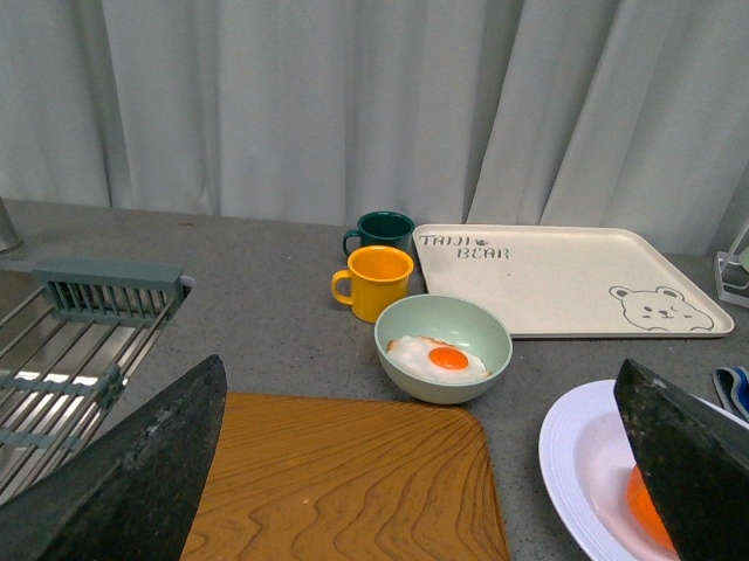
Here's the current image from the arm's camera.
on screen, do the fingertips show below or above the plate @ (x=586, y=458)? above
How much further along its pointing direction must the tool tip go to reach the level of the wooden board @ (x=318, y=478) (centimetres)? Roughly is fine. 17
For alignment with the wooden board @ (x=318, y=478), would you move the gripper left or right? left
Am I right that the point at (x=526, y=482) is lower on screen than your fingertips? yes
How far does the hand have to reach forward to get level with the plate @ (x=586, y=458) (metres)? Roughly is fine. 0.19
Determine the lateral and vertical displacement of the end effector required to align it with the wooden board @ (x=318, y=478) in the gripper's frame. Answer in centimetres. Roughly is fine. 5 to the left, then 25 down
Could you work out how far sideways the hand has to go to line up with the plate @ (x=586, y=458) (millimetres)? 173 to the right
